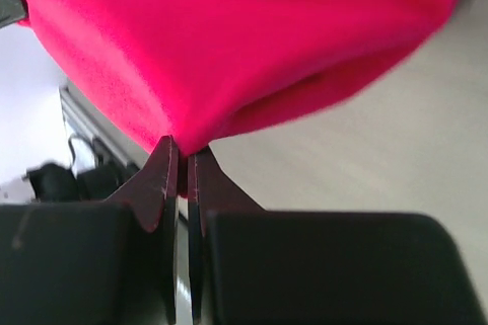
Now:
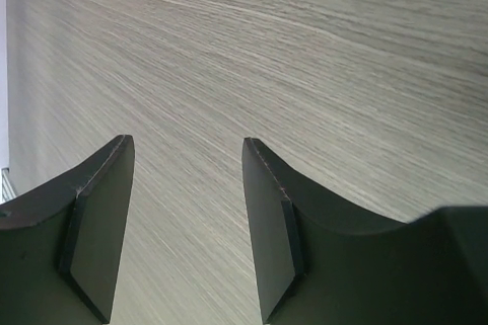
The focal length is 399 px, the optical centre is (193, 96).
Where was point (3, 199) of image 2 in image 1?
[65, 124]
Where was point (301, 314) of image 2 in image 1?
on the gripper
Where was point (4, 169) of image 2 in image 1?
[63, 89]
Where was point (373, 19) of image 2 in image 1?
out of view
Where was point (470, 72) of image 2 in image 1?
out of view
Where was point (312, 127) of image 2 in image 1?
out of view
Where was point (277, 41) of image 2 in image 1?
out of view
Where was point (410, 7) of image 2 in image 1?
out of view
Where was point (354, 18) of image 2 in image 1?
out of view
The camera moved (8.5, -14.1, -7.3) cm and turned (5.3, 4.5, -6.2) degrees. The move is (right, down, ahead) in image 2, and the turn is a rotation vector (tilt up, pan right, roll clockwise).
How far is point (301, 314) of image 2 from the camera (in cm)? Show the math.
Same point in image 1: it moves with the camera, so can't triangulate
Depth by eye ~ 7.4 cm
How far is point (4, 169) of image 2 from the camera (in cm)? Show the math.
Same point in image 1: (63, 89)
Lens distortion: small
With the camera's turn undone = (63, 89) rotated by (-5.3, -4.5, 6.2) degrees = (27, 110)
Disparity in y = 110 - 169 = -59 px
Pixels from centre = 110 - 96 = 14 px
Depth = (focal length * move down - pixels from centre * move ahead) / disparity = (399 * (-14.1) - 14 * (-7.3)) / (-59) = (-5625.9 - (-102.2)) / (-59) = -5523.7 / (-59) = 93.6 cm
